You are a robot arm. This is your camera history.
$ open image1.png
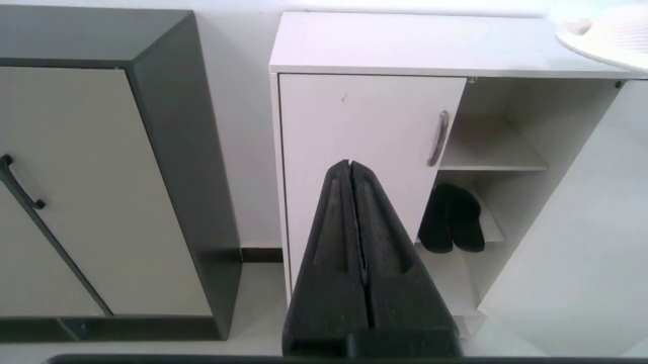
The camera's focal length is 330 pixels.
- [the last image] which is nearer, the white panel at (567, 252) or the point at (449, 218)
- the white panel at (567, 252)
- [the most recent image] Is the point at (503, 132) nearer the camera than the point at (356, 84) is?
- no
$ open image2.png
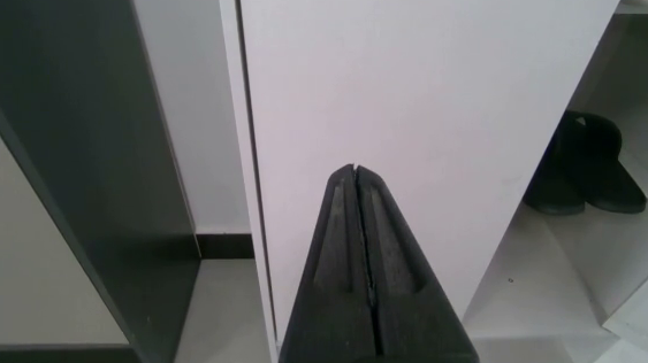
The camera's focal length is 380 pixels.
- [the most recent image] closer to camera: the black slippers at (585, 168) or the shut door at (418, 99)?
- the shut door
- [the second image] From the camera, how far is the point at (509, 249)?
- 65.5 cm
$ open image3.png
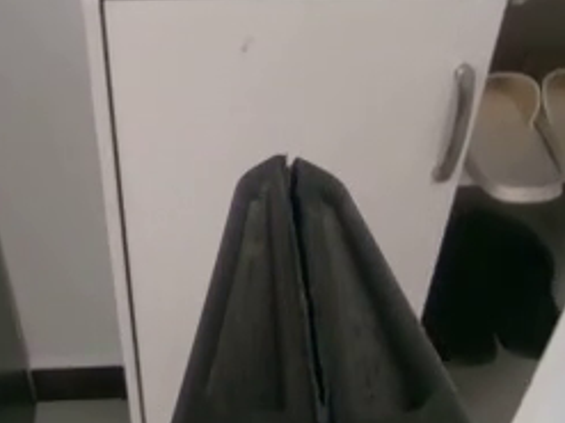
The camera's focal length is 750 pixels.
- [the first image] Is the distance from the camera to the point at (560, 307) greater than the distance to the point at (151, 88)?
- yes
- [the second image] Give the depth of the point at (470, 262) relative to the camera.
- 42.1 cm
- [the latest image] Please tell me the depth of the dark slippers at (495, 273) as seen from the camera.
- 84.6 cm
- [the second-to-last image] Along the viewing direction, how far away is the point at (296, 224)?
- 36.6 cm
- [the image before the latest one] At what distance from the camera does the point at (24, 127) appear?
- 31.3 cm
